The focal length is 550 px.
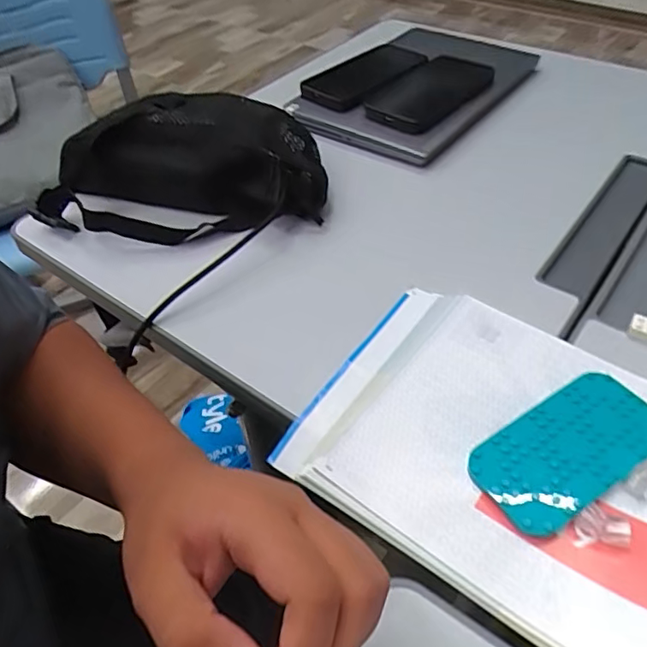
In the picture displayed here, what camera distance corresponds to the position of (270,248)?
19.47 inches

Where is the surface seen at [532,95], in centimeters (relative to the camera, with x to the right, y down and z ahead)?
(27.9, -30.5, 72.9)

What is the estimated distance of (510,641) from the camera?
0.915 ft

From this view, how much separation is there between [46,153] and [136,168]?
609mm

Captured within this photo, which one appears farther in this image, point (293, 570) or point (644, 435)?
point (644, 435)

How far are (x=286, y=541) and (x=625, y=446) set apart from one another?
0.230 metres

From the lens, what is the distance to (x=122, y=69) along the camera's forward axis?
1.058m

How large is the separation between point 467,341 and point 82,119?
0.923 meters

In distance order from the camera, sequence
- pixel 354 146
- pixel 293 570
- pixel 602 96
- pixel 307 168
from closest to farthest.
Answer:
pixel 293 570 → pixel 307 168 → pixel 354 146 → pixel 602 96

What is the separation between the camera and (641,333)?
1.322 feet

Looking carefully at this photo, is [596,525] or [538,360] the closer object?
[596,525]

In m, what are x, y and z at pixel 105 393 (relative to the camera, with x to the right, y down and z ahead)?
(-0.137, 0.044, 0.343)

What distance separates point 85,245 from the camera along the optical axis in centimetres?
50.9

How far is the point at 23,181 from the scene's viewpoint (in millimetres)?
1028

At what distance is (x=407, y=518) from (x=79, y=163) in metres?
0.461

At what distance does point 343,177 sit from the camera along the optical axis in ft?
2.159

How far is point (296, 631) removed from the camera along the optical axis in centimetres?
19.1

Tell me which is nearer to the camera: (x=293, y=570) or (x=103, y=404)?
(x=293, y=570)

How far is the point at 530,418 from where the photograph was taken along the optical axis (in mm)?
345

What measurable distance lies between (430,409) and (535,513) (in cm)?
8.8

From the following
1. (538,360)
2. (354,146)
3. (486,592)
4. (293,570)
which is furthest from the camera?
(354,146)

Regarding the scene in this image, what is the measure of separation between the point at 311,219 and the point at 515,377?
9.31 inches

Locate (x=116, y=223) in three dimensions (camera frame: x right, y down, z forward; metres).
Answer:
(-0.187, -0.090, 0.494)
